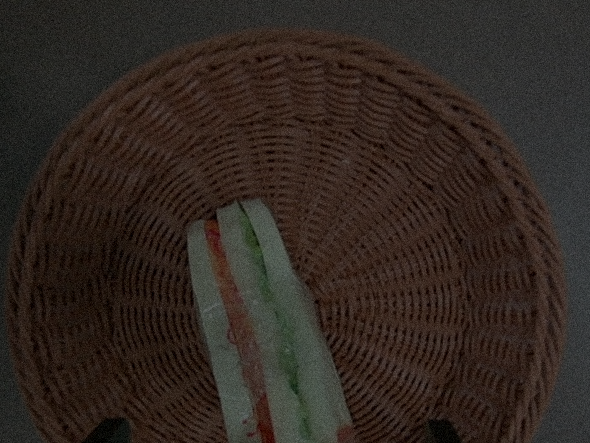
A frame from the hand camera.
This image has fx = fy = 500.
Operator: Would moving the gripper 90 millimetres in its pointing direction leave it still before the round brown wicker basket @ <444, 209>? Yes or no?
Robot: Yes
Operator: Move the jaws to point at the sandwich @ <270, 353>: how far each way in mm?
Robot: Left 9 millimetres, up 6 millimetres
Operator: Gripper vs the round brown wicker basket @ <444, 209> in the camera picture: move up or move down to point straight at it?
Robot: Up
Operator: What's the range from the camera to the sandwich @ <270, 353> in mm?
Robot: 219 millimetres
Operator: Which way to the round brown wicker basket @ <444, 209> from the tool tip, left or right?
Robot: Right
